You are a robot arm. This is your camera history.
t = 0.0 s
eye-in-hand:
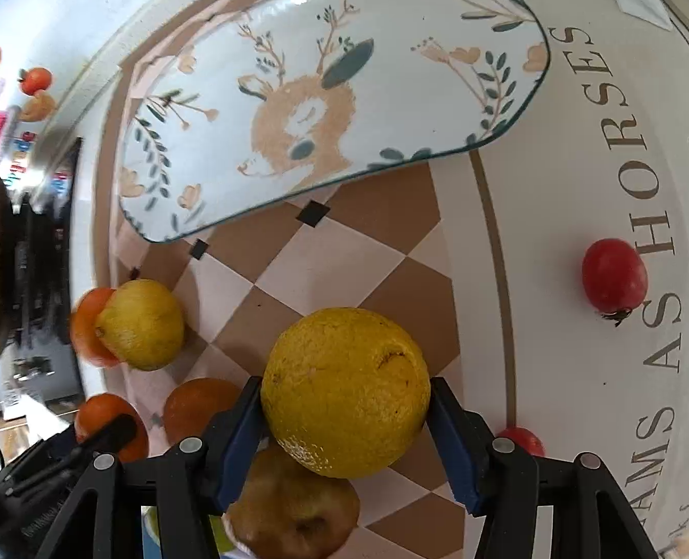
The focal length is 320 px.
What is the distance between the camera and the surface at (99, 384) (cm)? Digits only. 25.1
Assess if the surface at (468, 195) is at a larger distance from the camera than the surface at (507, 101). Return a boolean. True
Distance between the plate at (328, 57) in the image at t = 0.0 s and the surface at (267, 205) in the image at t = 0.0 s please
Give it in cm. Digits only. 10.1
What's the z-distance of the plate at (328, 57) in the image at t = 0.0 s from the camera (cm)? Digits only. 15.1
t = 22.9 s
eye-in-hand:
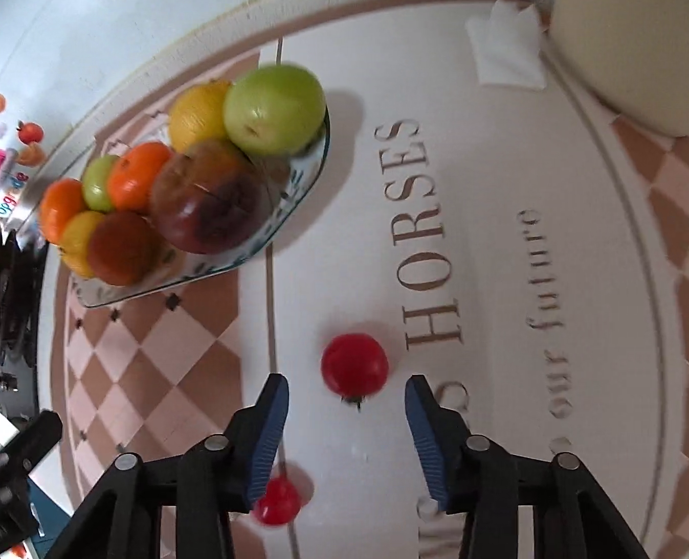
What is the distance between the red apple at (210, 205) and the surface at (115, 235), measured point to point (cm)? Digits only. 9.3
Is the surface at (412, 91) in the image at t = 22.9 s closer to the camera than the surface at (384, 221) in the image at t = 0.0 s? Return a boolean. False
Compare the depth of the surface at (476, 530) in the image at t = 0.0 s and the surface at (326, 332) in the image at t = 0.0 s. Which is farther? surface at (476, 530) in the image at t = 0.0 s
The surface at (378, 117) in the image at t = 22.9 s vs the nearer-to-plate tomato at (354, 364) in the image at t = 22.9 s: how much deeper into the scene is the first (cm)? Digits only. 5.7
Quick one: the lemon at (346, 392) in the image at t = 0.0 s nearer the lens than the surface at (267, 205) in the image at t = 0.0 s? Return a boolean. True
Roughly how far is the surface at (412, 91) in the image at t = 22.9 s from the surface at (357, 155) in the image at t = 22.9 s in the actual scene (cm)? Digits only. 6.8
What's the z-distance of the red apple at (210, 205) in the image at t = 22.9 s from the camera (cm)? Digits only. 14.1
